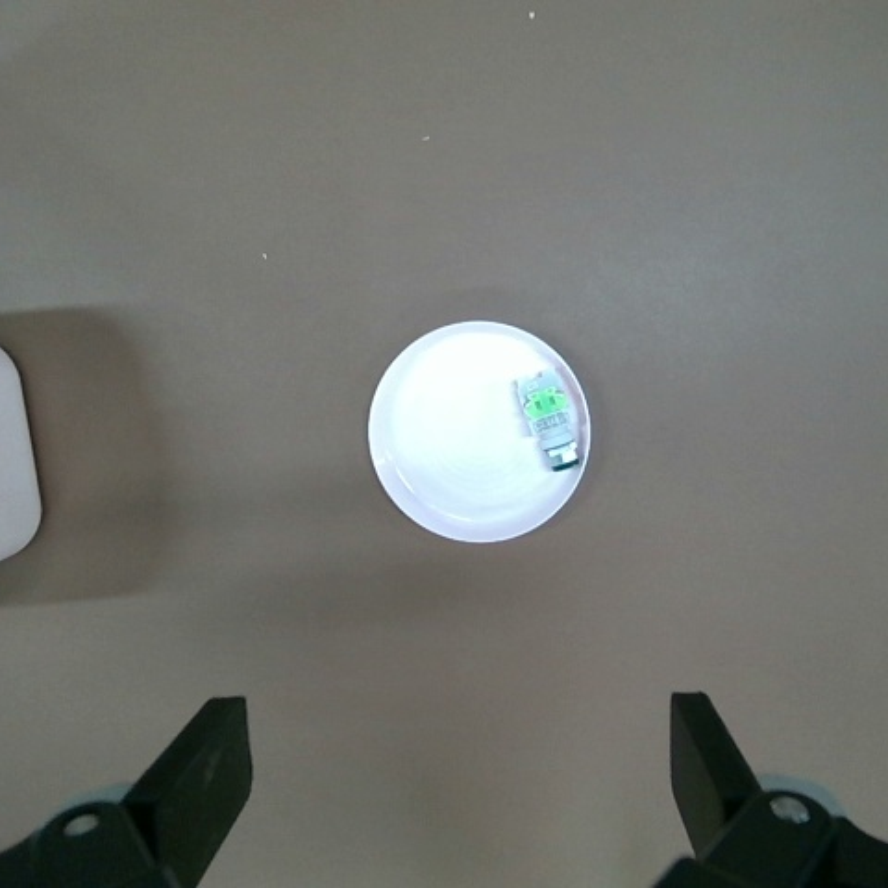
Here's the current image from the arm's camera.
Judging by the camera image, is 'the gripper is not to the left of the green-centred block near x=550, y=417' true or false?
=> false
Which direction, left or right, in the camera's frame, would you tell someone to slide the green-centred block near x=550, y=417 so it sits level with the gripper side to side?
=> left
